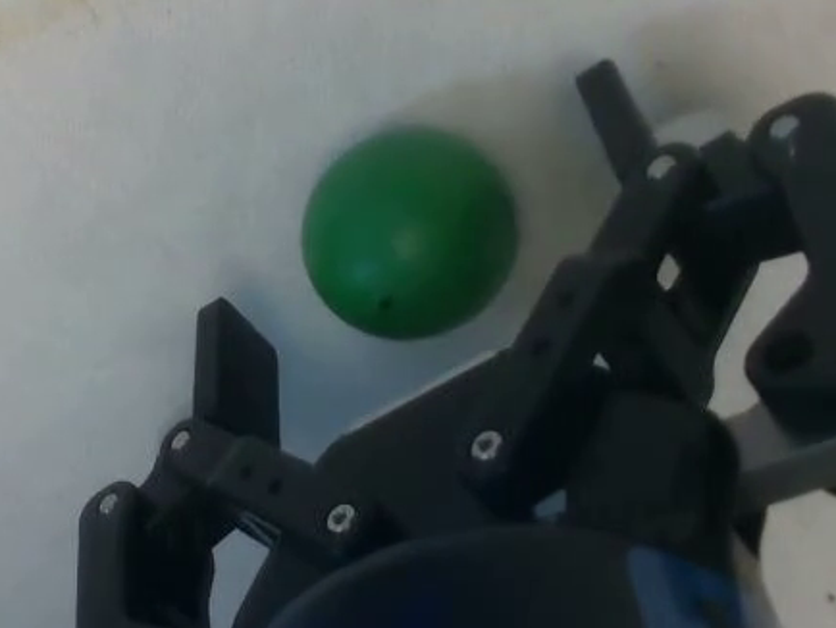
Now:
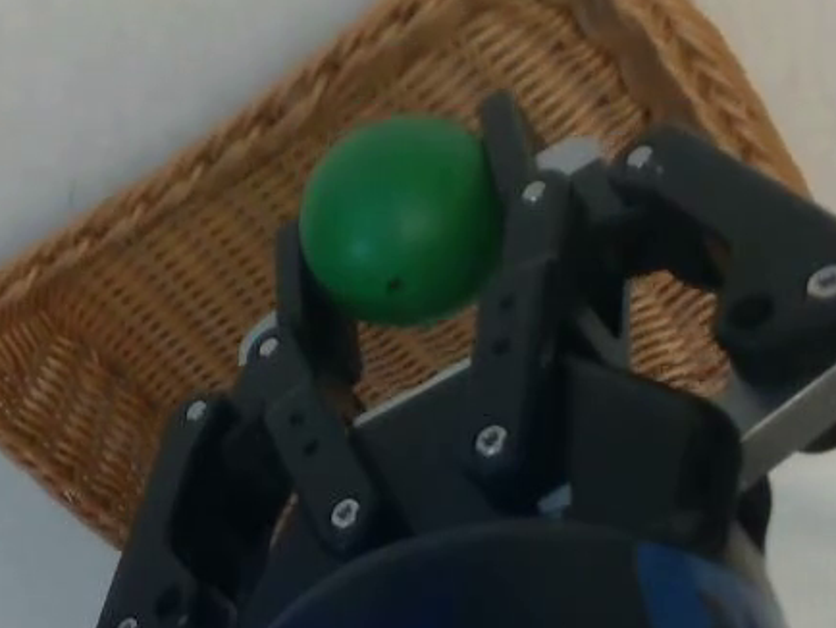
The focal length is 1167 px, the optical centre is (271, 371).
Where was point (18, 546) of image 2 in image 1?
out of view
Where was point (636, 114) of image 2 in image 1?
out of view
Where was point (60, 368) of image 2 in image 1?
out of view
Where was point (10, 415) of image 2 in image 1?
out of view
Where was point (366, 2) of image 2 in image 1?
out of view
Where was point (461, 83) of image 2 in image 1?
out of view
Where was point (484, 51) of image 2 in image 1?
out of view
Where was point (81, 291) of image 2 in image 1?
out of view
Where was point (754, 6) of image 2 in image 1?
out of view
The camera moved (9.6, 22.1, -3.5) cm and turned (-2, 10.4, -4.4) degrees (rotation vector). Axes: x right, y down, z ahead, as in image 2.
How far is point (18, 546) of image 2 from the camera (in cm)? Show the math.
Match in image 1: out of view, so can't triangulate
Depth by eye ≈ 60.5 cm
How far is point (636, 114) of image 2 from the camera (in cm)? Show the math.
Match in image 1: out of view, so can't triangulate
Depth by eye ≈ 40.1 cm
